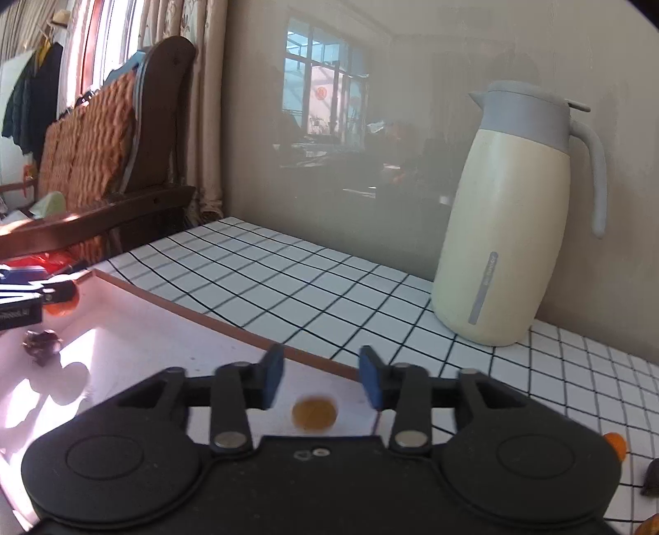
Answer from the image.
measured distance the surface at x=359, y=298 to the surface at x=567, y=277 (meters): 0.30
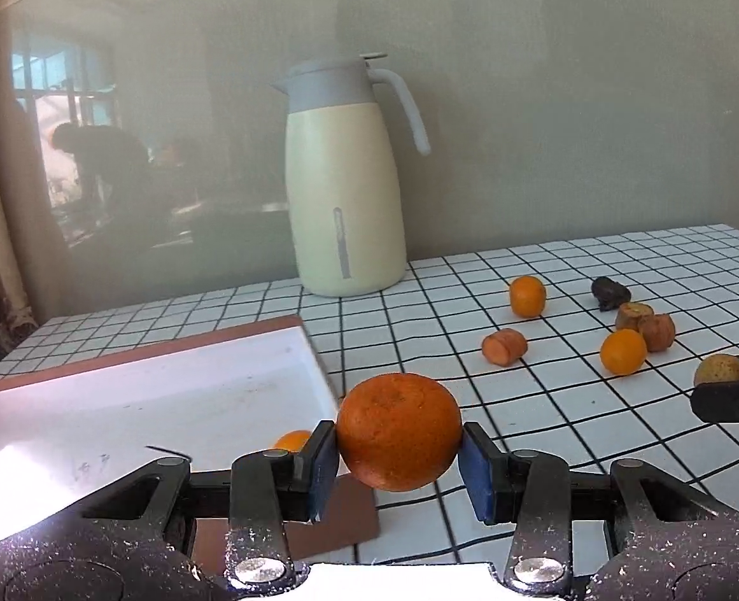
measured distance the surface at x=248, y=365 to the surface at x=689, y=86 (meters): 0.79
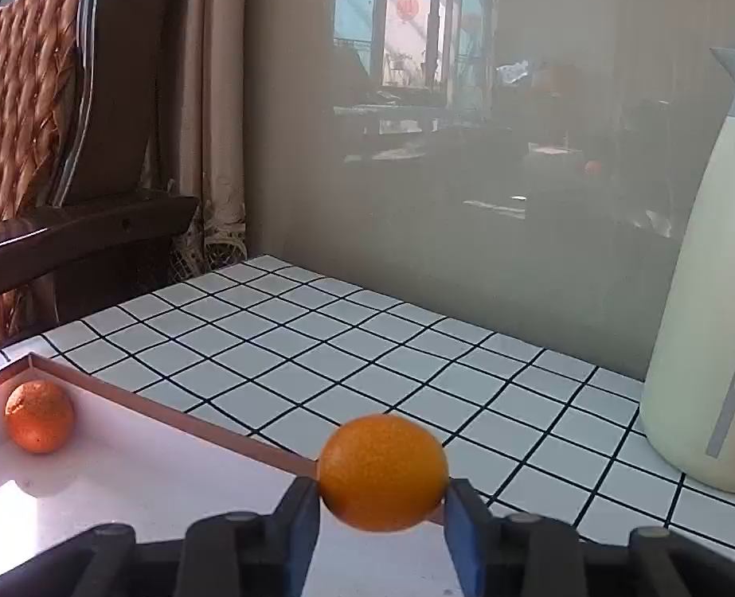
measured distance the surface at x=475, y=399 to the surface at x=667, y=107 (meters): 0.27
